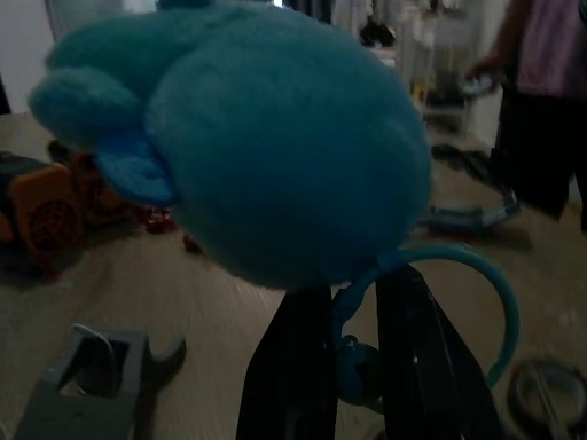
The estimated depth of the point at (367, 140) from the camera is 8cm.
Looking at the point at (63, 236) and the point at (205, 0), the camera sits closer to the point at (205, 0).
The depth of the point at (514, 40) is 95cm.
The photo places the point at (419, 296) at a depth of 9cm.
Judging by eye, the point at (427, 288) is 9cm from the camera.
